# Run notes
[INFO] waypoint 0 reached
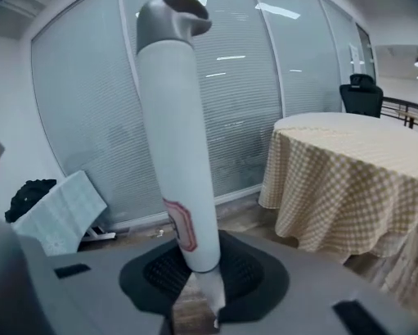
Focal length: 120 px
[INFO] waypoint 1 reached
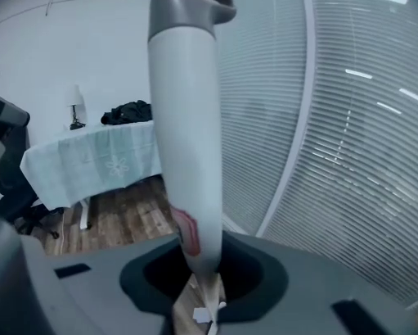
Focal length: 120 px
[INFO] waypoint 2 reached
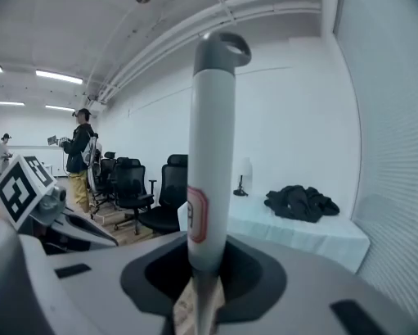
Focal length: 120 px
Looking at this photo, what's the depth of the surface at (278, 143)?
Its depth is about 106.7 centimetres.
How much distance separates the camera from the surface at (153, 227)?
Its depth is about 110.1 centimetres.
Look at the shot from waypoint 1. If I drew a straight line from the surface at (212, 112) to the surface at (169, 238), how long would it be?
My estimate is 9.1 centimetres.
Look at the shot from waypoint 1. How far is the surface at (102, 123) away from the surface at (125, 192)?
My estimate is 78.2 centimetres.
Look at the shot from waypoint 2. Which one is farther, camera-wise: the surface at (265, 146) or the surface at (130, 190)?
The surface at (130, 190) lies farther out.
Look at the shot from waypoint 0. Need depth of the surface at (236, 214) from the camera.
The depth is 103.2 centimetres.
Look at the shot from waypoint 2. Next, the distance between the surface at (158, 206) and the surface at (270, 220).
Close to 132.9 centimetres.
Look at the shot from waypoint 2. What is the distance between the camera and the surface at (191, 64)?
146.8 centimetres.
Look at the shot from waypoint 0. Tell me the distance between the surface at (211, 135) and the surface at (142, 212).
approx 100.8 centimetres
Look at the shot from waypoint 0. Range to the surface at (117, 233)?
105.8 centimetres from the camera.
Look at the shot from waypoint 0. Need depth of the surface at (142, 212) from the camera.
Its depth is about 112.8 centimetres.
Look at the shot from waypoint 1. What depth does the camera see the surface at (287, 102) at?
Its depth is about 43.1 centimetres.
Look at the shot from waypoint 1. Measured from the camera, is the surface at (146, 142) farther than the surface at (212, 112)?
yes
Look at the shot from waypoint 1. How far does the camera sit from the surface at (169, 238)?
Around 8.5 centimetres.
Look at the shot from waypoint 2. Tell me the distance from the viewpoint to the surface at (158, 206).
Maybe 148.6 centimetres.
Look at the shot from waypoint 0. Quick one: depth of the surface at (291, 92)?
Approximately 87.7 centimetres.
